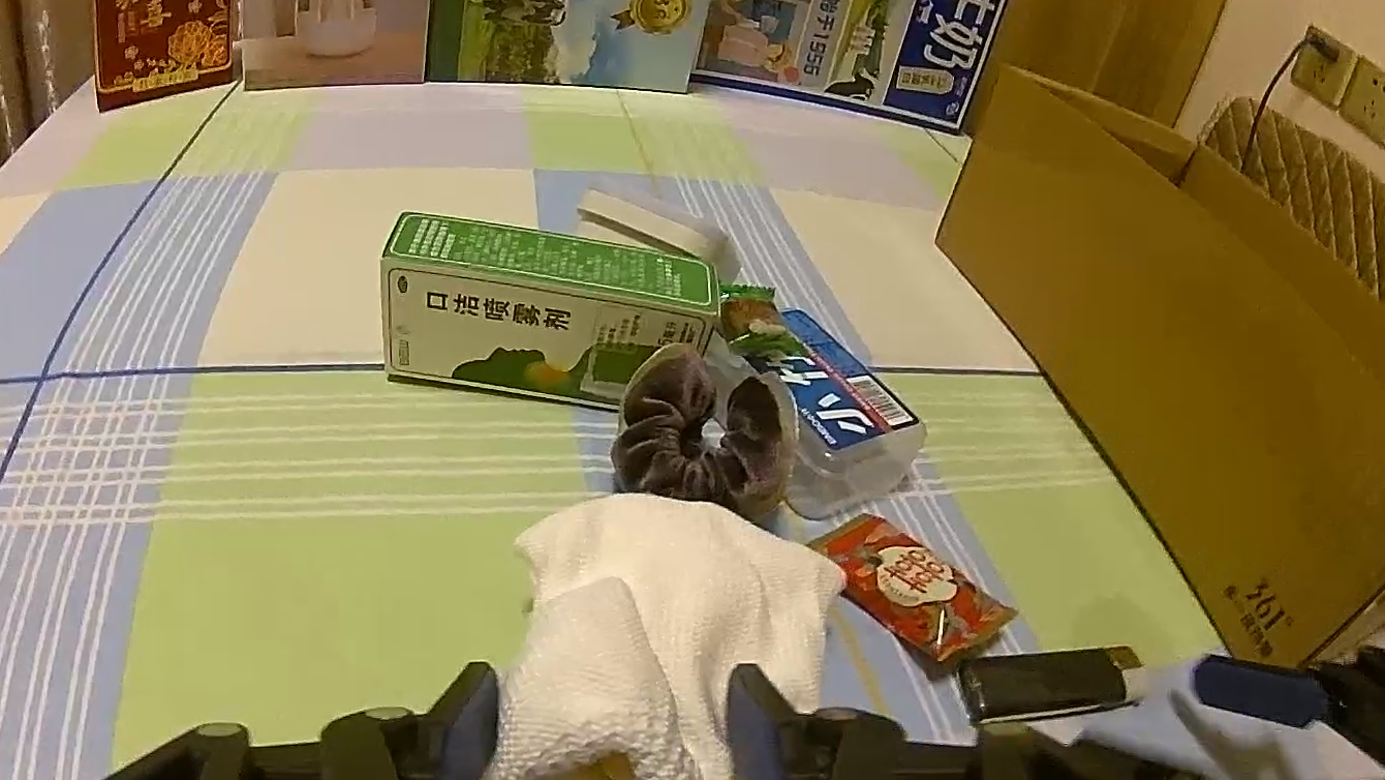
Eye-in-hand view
Query: In a top-to-bottom list of what's in the photo, would the brown scrunchie be placed after the white block located at 653,220?
Options: yes | no
Result: yes
Query: In image coordinates where x increases rightward, what sign, positive or negative, does the horizontal displacement from the lighter to the white block located at 653,220 have?
Options: negative | positive
Result: negative
Query: For a person standing opposite the camera and facing it, which side of the red snack packet located at 917,588 is the brown scrunchie on from their point of view, right or left?
Options: left | right
Result: right
